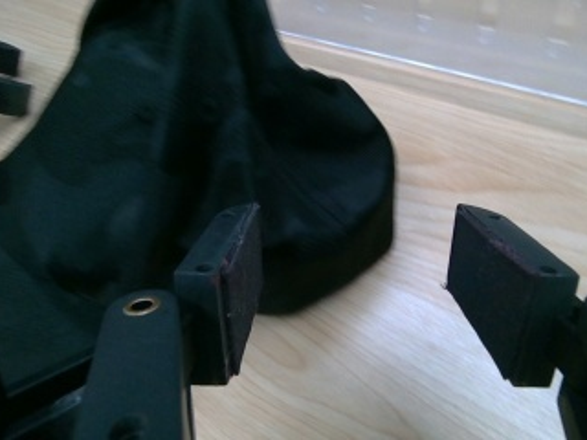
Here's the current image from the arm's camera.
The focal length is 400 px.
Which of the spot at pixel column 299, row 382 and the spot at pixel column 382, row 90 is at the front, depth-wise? the spot at pixel column 299, row 382
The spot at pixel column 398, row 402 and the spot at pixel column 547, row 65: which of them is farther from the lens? the spot at pixel column 547, row 65
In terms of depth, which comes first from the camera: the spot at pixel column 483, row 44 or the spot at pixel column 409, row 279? the spot at pixel column 409, row 279
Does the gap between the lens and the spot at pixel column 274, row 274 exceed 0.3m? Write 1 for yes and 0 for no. 0
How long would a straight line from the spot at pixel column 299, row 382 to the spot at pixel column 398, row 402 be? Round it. about 0.04m
